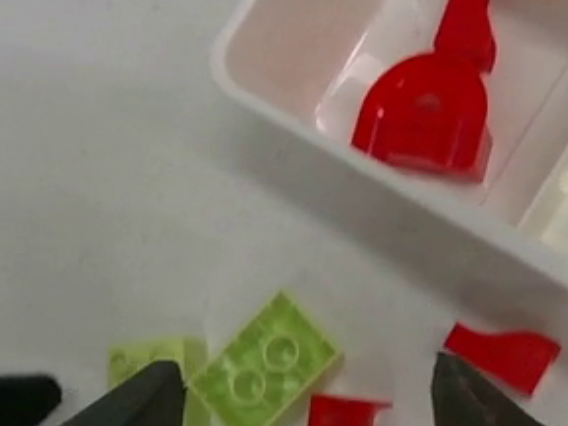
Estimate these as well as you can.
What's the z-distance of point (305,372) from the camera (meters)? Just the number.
0.257
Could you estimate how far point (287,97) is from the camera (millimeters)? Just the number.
280
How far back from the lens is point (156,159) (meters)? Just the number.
0.322
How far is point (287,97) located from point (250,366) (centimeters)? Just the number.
9.6
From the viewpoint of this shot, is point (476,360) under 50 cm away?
Yes.
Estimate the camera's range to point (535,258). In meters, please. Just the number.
0.194
